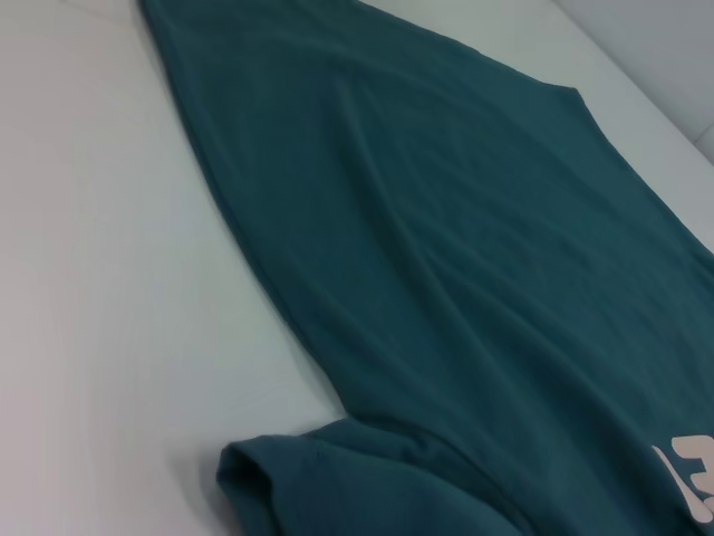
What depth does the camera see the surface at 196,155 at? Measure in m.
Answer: 0.324m
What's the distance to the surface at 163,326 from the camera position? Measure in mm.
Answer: 242mm
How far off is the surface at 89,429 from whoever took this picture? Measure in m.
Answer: 0.202m
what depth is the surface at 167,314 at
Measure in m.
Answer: 0.247m
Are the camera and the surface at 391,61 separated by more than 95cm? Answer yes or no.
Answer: no
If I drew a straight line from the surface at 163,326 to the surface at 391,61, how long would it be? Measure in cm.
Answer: 37.7cm
